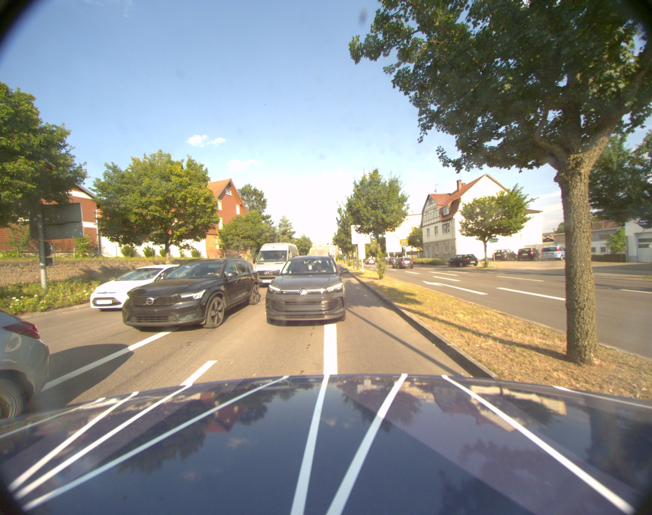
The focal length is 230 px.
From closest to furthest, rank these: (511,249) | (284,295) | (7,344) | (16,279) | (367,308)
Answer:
(7,344), (284,295), (367,308), (16,279), (511,249)

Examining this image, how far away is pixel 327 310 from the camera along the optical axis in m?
4.63

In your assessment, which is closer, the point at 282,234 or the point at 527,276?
the point at 527,276

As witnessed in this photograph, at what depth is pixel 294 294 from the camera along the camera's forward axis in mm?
4809

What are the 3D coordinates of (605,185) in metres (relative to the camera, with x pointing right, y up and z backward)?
(14.23, 3.80, -11.71)

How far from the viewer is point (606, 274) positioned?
13634 millimetres

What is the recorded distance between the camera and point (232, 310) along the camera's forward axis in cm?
614

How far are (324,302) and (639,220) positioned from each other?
16.6m

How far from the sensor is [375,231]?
1233 cm

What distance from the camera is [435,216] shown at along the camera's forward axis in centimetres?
3817

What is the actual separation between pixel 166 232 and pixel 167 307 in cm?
1373

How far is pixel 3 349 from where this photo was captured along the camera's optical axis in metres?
2.00

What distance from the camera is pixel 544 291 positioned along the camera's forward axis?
9.30 meters

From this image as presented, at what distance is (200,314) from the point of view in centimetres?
473

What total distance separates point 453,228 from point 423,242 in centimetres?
1026

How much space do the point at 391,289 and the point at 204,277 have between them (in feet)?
25.1

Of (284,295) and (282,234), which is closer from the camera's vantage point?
(284,295)

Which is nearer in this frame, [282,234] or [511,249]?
[511,249]

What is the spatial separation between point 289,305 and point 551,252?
30.9m

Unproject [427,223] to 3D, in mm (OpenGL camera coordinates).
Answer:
(18036, 6598, -41203)

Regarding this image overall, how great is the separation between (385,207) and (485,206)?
50.3 ft

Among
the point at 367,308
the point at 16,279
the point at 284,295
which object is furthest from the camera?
the point at 16,279

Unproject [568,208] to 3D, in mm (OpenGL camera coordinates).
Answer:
(2618, 561, -2481)
